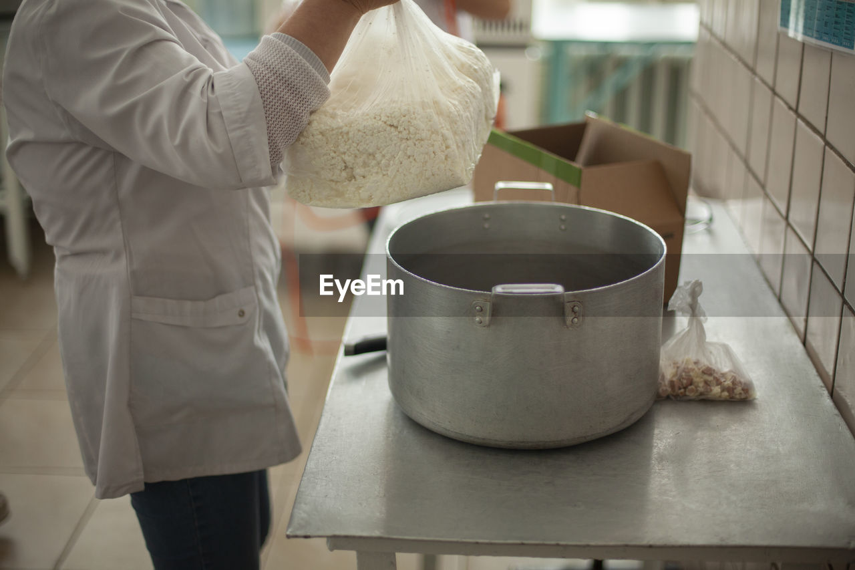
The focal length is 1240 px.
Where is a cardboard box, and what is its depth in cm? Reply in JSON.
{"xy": [595, 176], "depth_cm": 200.7}
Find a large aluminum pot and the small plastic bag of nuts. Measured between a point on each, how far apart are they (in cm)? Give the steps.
Large aluminum pot: at (525, 323), depth ~ 153.5 cm
Small plastic bag of nuts: at (699, 358), depth ~ 174.7 cm
Offset across the image ~ 26.9 cm
Depth offset = 174.7 - 153.5 = 21.2 cm
Straight-line distance = sqrt(offset across the image**2 + depth offset**2) = sqrt(26.9**2 + 21.2**2) = 34.2 cm
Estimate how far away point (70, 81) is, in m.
1.513
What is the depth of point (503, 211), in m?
1.866
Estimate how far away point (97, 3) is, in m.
1.491
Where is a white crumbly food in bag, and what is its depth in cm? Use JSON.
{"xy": [396, 139], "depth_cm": 152.4}
